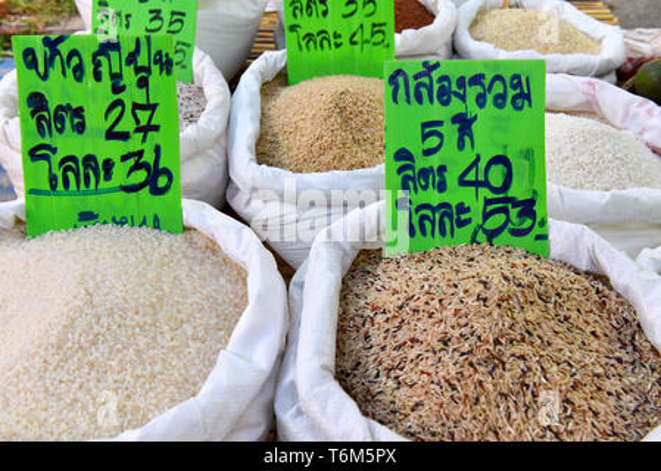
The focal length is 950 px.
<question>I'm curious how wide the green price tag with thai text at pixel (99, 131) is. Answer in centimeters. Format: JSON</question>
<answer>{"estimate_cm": 23.7}</answer>
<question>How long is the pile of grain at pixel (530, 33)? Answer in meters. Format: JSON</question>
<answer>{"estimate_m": 0.285}</answer>
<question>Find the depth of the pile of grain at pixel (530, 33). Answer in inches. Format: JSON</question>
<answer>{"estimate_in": 82.5}</answer>
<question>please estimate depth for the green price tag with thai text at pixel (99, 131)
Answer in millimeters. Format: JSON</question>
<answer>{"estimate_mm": 1418}</answer>
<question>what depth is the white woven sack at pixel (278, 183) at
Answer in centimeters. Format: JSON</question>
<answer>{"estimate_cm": 155.6}</answer>
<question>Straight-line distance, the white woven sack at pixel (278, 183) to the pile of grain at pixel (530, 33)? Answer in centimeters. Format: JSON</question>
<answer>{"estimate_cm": 83.6}</answer>
